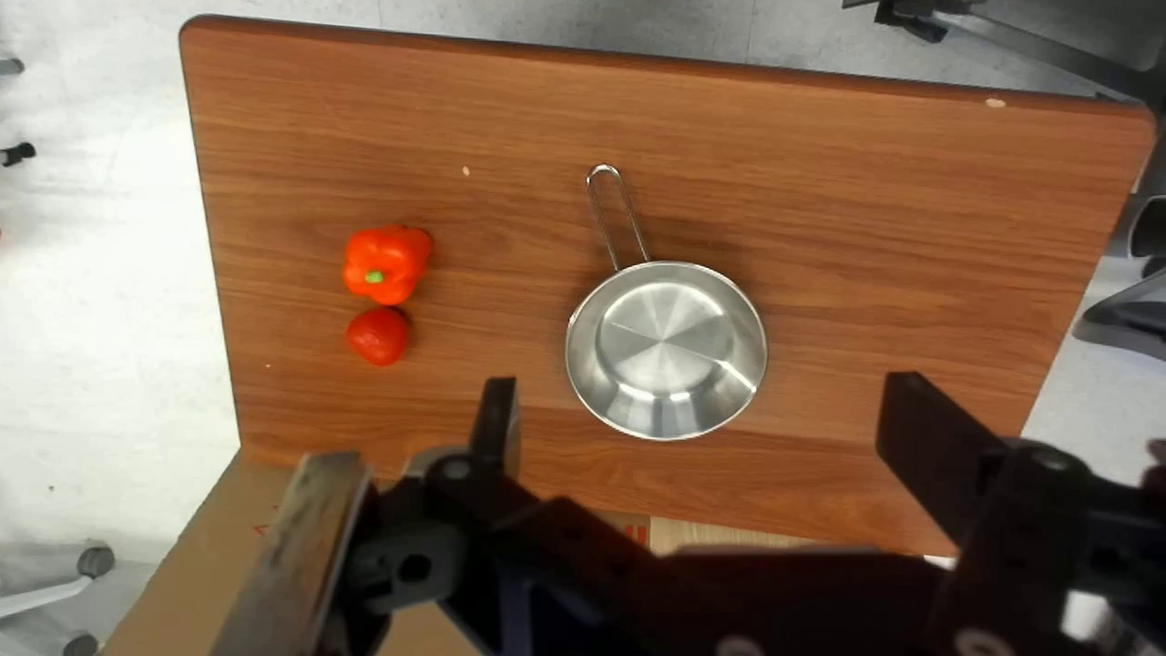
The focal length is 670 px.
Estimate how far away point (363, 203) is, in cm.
45.6
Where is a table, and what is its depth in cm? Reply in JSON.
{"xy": [865, 228], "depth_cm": 42.7}
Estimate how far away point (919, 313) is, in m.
0.447
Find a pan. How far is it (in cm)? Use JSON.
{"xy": [664, 350], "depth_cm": 47.0}
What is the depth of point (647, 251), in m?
0.447
